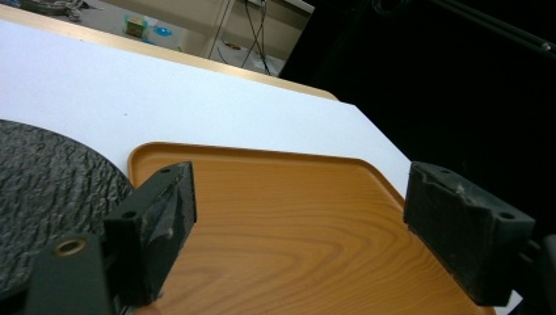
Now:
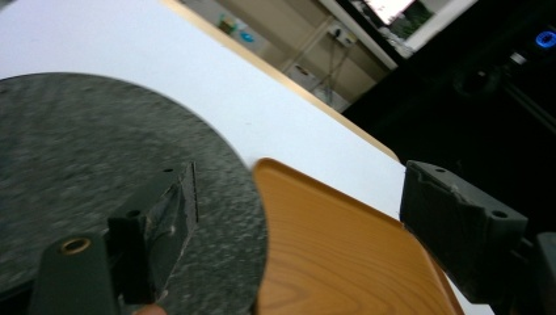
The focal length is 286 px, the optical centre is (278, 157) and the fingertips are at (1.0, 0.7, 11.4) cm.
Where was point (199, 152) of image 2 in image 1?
[42, 164]
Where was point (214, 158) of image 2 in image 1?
[64, 165]
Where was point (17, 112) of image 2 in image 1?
out of view
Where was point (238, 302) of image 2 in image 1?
out of view
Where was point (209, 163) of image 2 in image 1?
[57, 173]
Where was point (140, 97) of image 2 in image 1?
out of view
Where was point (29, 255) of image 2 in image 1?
out of view
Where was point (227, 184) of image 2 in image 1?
[88, 188]
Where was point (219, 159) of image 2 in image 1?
[71, 164]
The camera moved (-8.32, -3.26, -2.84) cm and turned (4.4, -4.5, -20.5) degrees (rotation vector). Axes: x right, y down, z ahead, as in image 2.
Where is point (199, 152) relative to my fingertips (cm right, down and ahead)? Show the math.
Same point in image 1: (42, 164)
Lens distortion: small
Corrected for the turn = (42, 164) rotated by (-4.4, 4.5, 20.5) degrees = (86, 110)
Disparity in x = 86 - 199 = -113 px
Pixels from centre = 86 - 278 = -192 px
Depth = (focal length * move right - pixels from centre * move ahead) / disparity = (286 * (-8.32) - (-192) * (-2.84)) / (-113) = (-2379.52 - 545.28) / (-113) = -2924.8 / (-113) = 25.9 cm
Right of the camera = (x - centre x) * depth / focal length = (199 - 278) * 25.9 / 286 = -7.2 cm
Down from the camera = (y - centre y) * depth / focal length = (152 - 157) * 25.9 / 286 = -0.5 cm
From the fingertips = (right, down, depth) - fingertips = (-7.2, -0.5, 25.9) - (1.0, 0.7, 11.4) = (-8.2, -1.2, 14.5) cm
If I closed now, would that point be between the fingertips? no
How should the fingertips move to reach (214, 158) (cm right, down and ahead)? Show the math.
Same point in image 1: (64, 165)
Lens distortion: small
Corrected for the turn = (64, 165) rotated by (-4.4, 4.5, 20.5) degrees = (104, 118)
Disparity in x = 104 - 214 = -110 px
Pixels from centre = 104 - 278 = -174 px
Depth = (focal length * move right - pixels from centre * move ahead) / disparity = (286 * (-8.32) - (-174) * (-2.84)) / (-110) = (-2379.52 - 494.16) / (-110) = -2873.68 / (-110) = 26.1 cm
Right of the camera = (x - centre x) * depth / focal length = (214 - 278) * 26.1 / 286 = -5.8 cm
Down from the camera = (y - centre y) * depth / focal length = (158 - 157) * 26.1 / 286 = 0.1 cm
From the fingertips = (right, down, depth) - fingertips = (-5.8, 0.1, 26.1) - (1.0, 0.7, 11.4) = (-6.8, -0.6, 14.7) cm
If I closed now, would that point be between the fingertips? no
